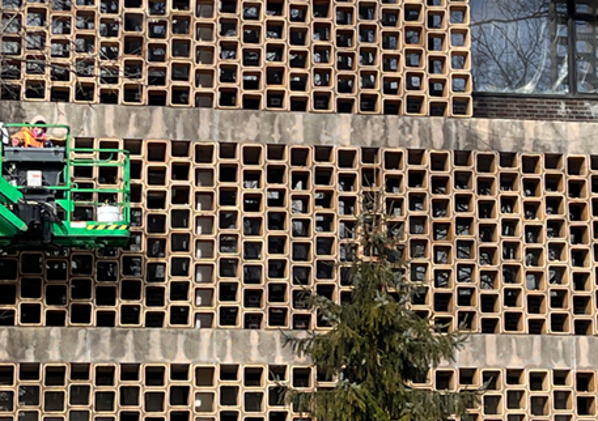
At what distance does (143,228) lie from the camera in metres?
23.4

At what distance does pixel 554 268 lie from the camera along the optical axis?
24.5 m

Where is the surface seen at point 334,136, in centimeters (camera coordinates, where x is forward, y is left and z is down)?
(2418, -59, -124)

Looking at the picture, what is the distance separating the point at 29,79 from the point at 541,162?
28.3 feet

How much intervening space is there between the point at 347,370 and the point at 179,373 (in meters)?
6.56

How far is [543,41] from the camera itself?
26370 millimetres

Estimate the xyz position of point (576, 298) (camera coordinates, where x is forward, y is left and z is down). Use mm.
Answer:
(24475, -4722, 1503)

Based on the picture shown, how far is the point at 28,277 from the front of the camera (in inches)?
907

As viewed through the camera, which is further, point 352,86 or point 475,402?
point 352,86

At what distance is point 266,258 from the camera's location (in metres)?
23.6

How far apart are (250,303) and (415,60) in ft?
16.8

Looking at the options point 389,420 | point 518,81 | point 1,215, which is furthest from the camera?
point 518,81

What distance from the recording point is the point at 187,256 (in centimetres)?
2351

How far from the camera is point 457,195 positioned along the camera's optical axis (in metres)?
24.5

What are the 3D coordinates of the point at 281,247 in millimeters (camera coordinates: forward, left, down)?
(23932, 281, 618)

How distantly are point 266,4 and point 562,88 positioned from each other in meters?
5.68

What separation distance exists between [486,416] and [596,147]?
199 inches

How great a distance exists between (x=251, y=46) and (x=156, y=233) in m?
3.58

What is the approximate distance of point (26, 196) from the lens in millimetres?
22070

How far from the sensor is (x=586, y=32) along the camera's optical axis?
2653 centimetres

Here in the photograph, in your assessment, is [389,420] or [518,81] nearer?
[389,420]

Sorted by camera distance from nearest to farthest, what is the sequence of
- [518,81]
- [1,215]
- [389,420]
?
[389,420]
[1,215]
[518,81]

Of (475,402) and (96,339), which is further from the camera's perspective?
(96,339)
